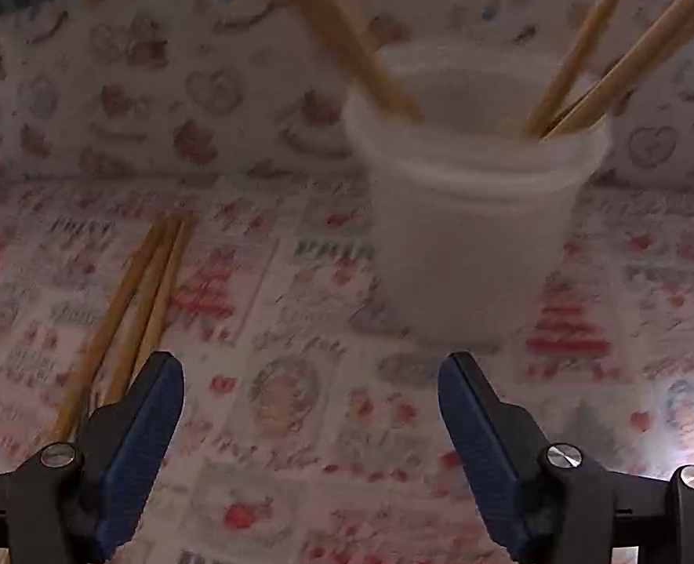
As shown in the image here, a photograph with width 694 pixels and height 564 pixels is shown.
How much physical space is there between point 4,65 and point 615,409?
40.3 centimetres

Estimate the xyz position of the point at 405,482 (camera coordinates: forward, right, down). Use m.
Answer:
(0.164, 0.022, 0.073)

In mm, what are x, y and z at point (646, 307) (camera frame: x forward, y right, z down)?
(207, 150, 16)

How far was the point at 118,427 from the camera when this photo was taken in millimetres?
81

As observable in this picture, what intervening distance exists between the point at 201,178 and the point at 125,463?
0.252 metres

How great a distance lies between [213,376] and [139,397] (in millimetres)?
110

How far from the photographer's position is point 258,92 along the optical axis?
25.3 cm

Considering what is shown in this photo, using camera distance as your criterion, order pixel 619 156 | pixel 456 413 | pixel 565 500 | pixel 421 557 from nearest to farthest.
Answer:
pixel 565 500 → pixel 456 413 → pixel 421 557 → pixel 619 156

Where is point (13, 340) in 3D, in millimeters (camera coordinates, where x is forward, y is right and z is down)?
(213, -178, 36)

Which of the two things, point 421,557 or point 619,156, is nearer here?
point 421,557

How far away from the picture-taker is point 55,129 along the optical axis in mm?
279

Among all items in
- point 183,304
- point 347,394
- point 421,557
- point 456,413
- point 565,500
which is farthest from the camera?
point 183,304

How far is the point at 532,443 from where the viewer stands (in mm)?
83

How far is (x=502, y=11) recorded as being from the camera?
0.201 metres

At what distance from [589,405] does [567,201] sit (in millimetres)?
86

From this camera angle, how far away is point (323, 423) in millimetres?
183

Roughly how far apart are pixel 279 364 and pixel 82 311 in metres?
0.114

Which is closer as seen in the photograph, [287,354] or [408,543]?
[408,543]

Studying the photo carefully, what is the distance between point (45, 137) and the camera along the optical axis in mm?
285

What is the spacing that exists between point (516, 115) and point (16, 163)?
1.157 ft

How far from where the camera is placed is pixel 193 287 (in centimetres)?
23.7

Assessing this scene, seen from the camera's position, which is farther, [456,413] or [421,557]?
[421,557]

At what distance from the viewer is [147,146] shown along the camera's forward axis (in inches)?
11.29
